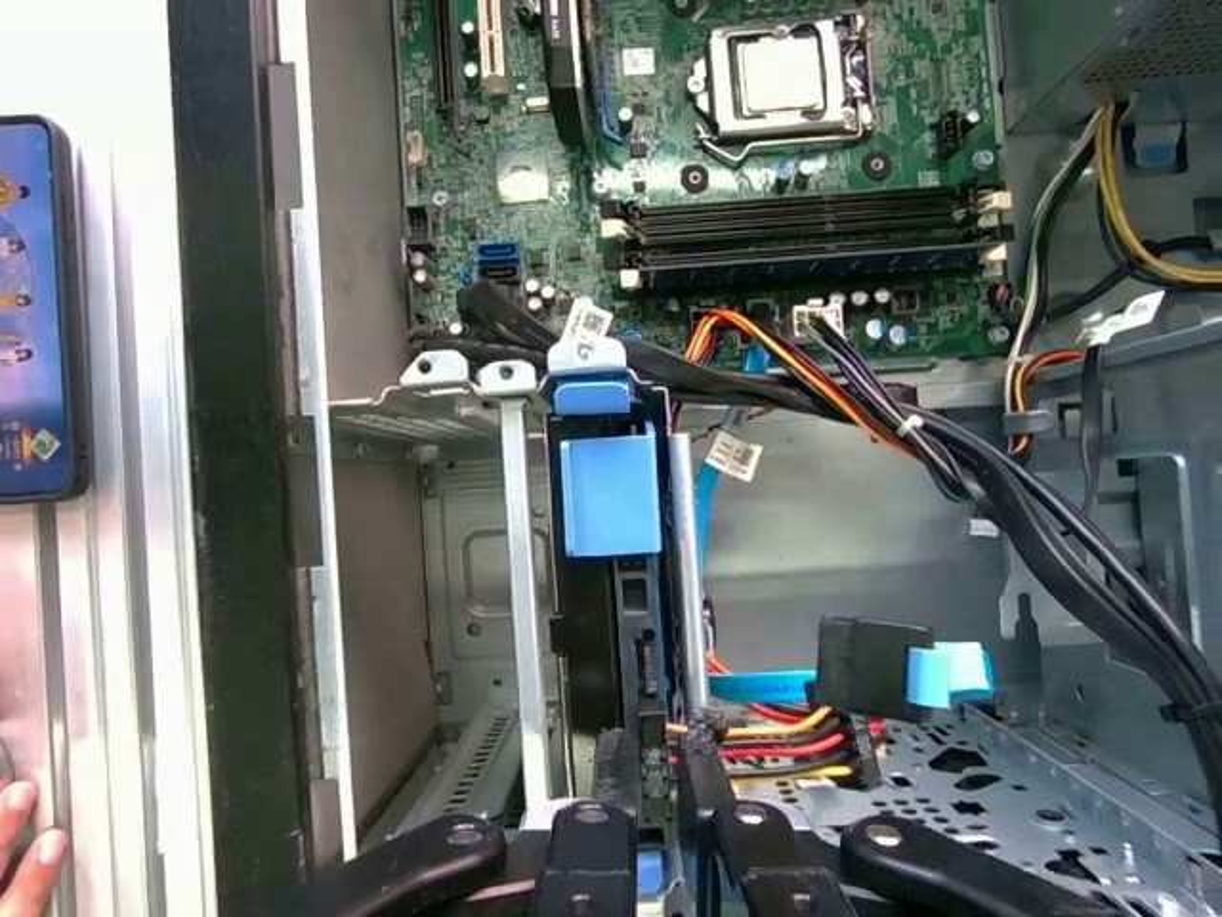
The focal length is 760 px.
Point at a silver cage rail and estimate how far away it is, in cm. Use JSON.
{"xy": [518, 572], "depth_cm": 16.9}
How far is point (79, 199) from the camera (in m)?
0.329
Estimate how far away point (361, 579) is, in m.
0.238
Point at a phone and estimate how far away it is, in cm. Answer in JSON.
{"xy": [35, 306], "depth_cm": 32.0}
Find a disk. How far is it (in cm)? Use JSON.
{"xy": [611, 572], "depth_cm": 17.0}
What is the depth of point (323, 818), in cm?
15.6
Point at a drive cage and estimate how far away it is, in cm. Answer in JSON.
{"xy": [449, 572], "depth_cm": 32.1}
